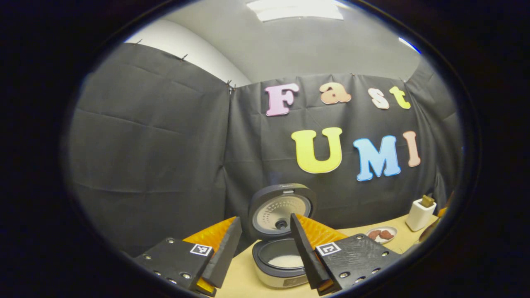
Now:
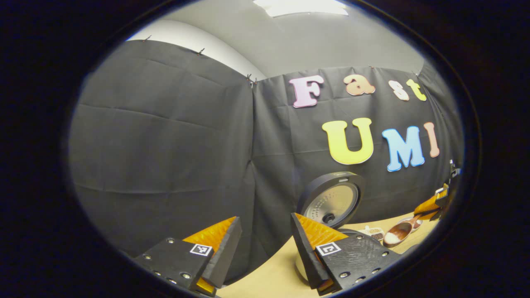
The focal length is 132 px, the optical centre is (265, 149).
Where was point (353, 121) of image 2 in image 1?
[323, 131]
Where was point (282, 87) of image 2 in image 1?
[258, 95]
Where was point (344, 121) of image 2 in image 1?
[314, 130]
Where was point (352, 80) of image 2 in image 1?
[329, 88]
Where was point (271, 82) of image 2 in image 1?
[248, 90]
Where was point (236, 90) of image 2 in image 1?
[214, 97]
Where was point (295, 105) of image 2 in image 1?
[267, 113]
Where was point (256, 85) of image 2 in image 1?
[234, 92]
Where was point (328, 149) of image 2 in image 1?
[295, 158]
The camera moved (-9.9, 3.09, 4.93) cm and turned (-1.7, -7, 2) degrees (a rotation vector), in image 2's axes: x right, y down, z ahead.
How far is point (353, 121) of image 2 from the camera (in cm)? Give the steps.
Same point in image 1: (323, 131)
Lens distortion: too large to triangulate
Depth ≈ 74.6 cm
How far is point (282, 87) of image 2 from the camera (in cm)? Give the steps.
Same point in image 1: (258, 95)
Lens distortion: too large to triangulate
Depth ≈ 102.7 cm
